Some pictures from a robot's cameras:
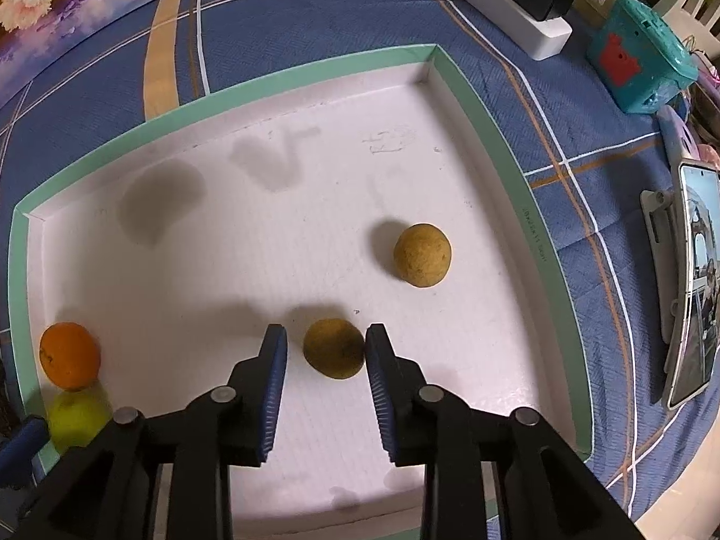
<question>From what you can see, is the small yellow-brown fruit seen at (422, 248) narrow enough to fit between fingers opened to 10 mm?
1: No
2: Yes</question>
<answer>1</answer>
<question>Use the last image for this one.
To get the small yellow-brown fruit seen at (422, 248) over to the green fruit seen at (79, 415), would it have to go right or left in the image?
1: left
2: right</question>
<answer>1</answer>
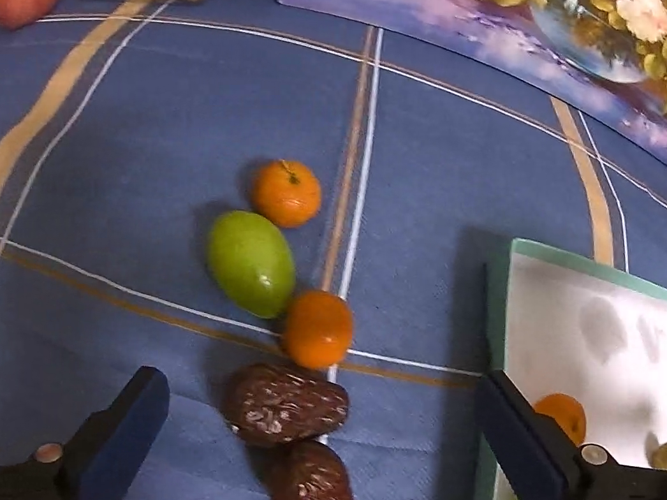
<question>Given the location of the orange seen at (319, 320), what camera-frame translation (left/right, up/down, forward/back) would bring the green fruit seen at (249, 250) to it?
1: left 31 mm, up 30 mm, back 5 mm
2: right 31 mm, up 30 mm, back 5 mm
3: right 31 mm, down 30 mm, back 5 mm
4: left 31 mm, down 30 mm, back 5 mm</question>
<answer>3</answer>
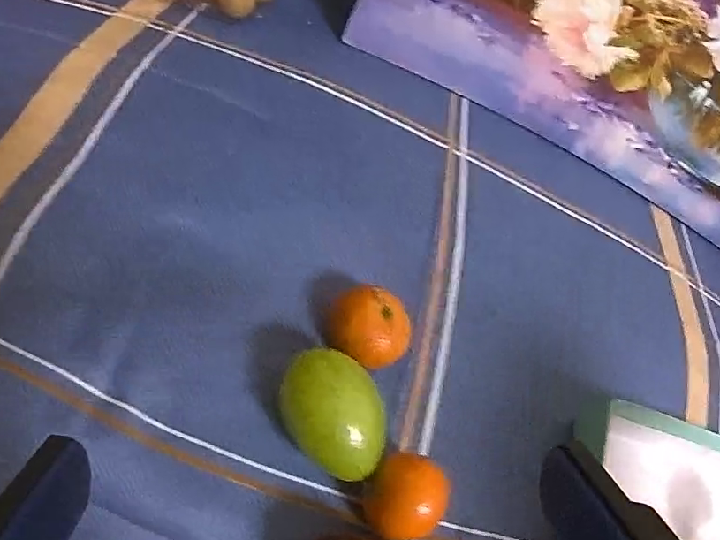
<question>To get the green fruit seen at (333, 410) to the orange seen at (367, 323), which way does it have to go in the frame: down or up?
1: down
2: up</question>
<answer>2</answer>
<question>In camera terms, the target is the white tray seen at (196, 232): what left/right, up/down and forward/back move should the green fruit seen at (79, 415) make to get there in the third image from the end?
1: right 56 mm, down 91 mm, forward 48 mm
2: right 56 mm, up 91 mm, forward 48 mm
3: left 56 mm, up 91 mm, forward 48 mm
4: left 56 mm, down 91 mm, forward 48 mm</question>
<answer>2</answer>
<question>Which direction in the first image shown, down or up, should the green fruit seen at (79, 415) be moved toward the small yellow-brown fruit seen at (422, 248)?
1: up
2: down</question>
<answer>1</answer>
